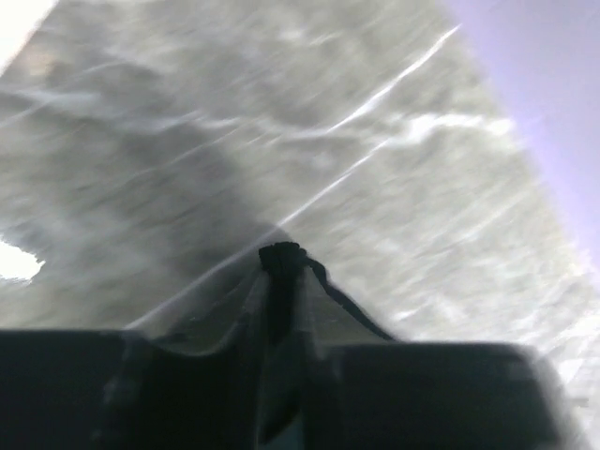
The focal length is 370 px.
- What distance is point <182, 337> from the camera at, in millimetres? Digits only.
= 74
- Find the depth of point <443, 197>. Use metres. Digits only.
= 0.195
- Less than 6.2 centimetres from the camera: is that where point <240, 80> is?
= No
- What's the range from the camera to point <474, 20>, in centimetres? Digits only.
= 16.7
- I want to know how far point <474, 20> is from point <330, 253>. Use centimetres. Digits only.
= 12.7
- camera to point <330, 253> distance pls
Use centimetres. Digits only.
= 17.4
